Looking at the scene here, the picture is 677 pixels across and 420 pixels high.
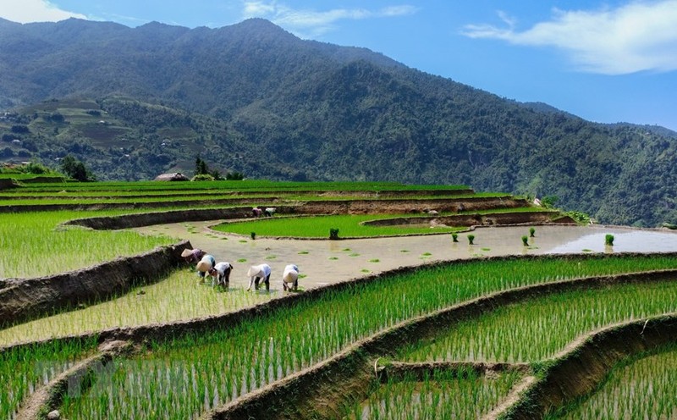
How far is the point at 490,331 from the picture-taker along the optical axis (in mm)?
8477

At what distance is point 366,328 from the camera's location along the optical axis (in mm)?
7766

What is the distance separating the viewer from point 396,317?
842cm

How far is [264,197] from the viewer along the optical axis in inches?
1265

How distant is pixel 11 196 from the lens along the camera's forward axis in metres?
27.9

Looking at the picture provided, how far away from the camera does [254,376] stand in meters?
6.07

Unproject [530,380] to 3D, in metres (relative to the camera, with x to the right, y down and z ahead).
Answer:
(2.15, 1.91, 6.20)

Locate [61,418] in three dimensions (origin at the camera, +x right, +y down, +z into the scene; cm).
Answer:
(-239, 180, 477)

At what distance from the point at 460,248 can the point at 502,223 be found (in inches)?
467

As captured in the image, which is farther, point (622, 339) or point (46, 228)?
point (46, 228)

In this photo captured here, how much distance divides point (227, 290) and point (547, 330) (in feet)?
17.8

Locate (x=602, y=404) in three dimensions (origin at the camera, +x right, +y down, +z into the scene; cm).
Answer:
(300, 221, 630)

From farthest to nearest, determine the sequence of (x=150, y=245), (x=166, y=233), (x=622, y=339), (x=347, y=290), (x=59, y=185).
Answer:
(x=59, y=185) → (x=166, y=233) → (x=150, y=245) → (x=347, y=290) → (x=622, y=339)

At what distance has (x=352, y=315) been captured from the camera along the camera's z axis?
28.1ft

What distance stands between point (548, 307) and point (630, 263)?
5524 millimetres

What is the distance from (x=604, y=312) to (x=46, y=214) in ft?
64.2

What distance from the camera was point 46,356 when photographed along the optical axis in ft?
20.6

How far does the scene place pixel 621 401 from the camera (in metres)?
6.29

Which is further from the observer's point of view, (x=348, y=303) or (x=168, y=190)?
(x=168, y=190)

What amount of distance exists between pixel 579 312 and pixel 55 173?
4955cm

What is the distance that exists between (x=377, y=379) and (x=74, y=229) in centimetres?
1201

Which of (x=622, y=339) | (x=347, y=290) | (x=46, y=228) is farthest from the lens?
(x=46, y=228)

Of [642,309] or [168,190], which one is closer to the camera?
[642,309]
